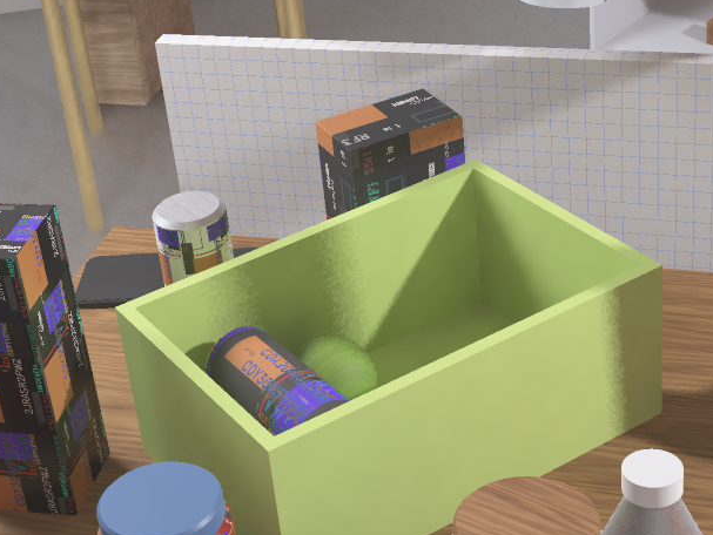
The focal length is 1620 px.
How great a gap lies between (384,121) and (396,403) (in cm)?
29.9

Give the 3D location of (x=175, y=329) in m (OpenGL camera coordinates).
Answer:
(-0.123, -0.042, -1.095)

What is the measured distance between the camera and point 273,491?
37.06 inches

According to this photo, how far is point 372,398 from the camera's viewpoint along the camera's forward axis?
0.959m

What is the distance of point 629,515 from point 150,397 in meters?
0.385

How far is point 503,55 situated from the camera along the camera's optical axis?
4.573 ft

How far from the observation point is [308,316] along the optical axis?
3.795 ft

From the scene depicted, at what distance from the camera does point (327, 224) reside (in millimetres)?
1139

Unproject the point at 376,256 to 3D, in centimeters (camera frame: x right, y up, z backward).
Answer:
(1.4, 0.8, -117.0)

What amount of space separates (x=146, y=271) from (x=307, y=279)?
22.9 centimetres

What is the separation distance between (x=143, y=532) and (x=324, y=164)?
1.419 ft

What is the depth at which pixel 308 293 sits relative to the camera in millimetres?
1148

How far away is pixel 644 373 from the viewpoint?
108.8 cm

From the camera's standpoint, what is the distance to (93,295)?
1.301 metres

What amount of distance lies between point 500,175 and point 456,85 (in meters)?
0.263

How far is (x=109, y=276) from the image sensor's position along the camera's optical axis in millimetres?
1324

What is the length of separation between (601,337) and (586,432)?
0.072 m

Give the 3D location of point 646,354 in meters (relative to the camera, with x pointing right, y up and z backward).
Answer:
(0.193, -0.058, -1.081)
